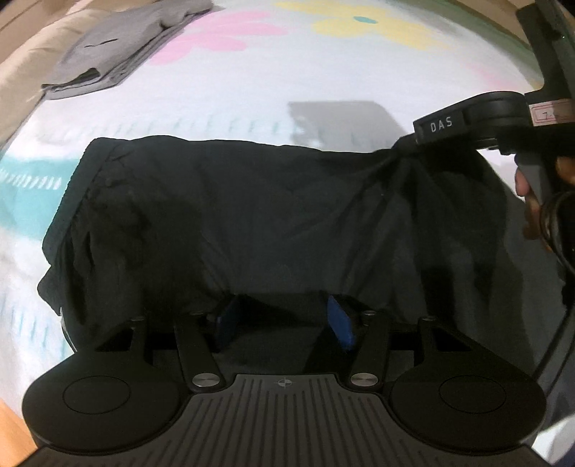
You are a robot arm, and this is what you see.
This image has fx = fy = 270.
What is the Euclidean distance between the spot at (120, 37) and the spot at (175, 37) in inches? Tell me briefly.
Around 3.9 in.
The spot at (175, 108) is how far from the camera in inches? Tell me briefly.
It's 9.8 in away.
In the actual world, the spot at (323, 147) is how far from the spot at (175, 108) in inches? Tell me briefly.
About 6.5 in apart.
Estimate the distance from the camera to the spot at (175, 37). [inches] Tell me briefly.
The camera is 13.2 in from the spot at (175, 37).
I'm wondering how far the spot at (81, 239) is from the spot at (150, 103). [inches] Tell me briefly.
Close to 7.2 in.
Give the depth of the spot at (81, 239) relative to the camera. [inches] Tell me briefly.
Looks like 6.4 in.
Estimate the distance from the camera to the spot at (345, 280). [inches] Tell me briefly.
The camera is 6.4 in from the spot at (345, 280).
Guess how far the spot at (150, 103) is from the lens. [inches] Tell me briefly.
Depth: 10.0 in.
